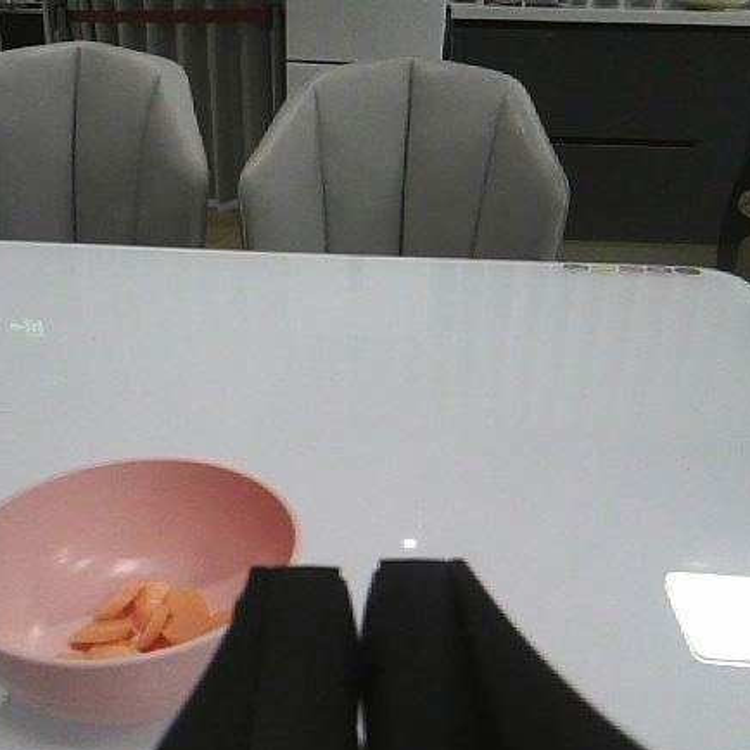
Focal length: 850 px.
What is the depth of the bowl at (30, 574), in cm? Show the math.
True size: about 12.7 cm
Edge pixels: (14, 695), (195, 460)
Size in the image = sqrt((195 - 14)^2 + (695 - 460)^2) = 297 px
Distance from the camera = focal length * true size / size in the image = 850 * 12.7 / 297 = 36.3 cm
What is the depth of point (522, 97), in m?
1.235
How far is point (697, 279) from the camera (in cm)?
87.7
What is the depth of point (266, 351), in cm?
67.4
